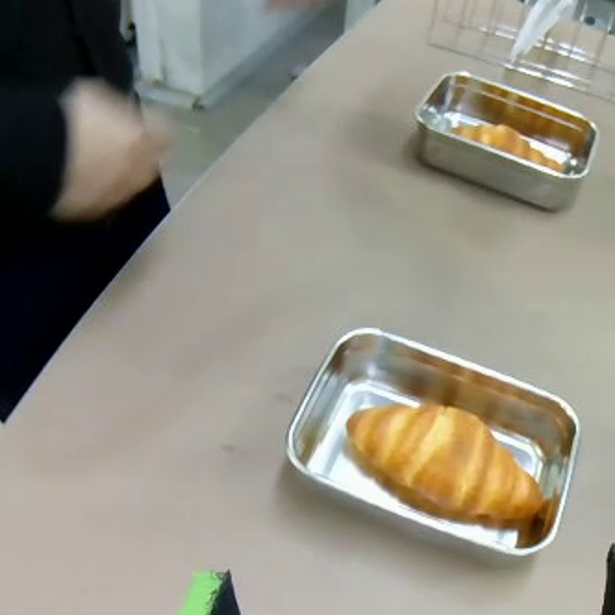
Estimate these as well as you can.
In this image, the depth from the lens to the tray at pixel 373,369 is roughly 50.5 cm.
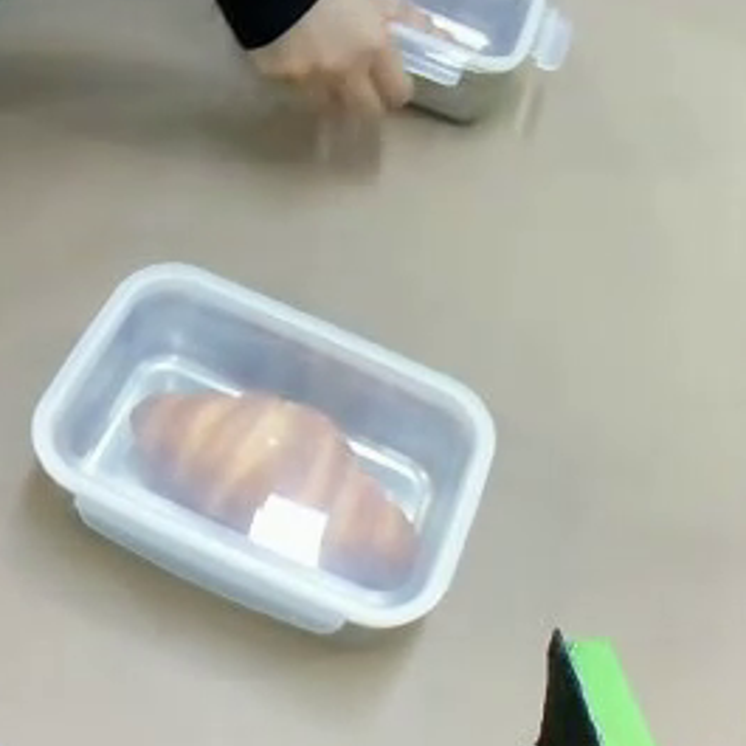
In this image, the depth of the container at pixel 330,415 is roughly 51.0 cm.
